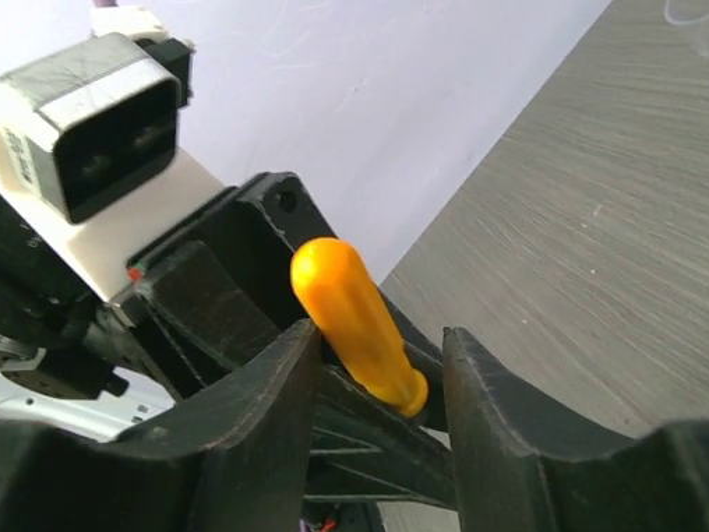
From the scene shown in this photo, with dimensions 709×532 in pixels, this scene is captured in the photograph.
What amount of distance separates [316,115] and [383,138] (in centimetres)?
9.2

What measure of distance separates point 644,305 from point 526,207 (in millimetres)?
201

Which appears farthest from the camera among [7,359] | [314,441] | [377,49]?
[377,49]

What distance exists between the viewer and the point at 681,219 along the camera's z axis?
39.3 cm

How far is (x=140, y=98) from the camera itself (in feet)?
0.497

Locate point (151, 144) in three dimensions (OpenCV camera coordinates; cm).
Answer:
(-6.2, -3.7, 17.1)

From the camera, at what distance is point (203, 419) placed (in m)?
0.080

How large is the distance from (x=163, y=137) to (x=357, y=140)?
557 millimetres

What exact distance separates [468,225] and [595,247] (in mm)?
197

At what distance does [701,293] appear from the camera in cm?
34.9

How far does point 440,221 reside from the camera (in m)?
0.693

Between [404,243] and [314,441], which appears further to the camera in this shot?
[404,243]

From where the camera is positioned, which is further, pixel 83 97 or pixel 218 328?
pixel 218 328

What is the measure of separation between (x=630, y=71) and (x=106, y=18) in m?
0.523

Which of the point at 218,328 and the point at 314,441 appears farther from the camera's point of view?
the point at 314,441

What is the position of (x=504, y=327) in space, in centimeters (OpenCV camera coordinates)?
(13.7, 5.6, 49.1)

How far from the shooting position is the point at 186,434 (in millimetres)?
73

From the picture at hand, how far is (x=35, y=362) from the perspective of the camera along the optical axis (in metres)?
0.269

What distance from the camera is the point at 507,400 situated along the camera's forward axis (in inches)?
3.44

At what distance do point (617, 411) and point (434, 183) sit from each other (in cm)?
45.6

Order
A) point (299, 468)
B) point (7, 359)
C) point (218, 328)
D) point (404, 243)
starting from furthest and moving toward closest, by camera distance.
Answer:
1. point (404, 243)
2. point (7, 359)
3. point (218, 328)
4. point (299, 468)

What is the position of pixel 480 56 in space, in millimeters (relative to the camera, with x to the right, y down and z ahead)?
(165, -272, 700)

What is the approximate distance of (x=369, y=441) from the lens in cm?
17.0
